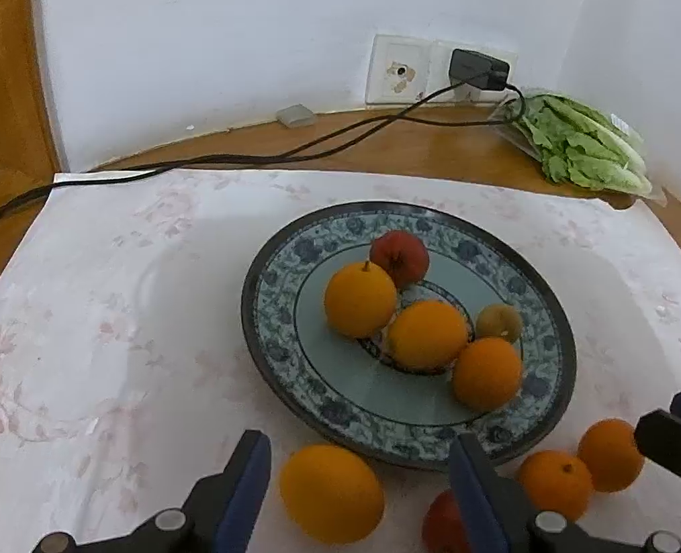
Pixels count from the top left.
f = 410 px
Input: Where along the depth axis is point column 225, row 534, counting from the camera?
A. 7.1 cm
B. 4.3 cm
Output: A
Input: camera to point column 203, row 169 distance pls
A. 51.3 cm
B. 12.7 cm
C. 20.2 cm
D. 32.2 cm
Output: D
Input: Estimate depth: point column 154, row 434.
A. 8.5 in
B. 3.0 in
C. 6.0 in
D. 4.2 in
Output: C
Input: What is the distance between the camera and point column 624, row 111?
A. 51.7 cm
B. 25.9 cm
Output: A
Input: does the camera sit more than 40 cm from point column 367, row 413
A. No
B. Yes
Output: A
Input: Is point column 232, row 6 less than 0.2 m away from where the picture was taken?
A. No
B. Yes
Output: A
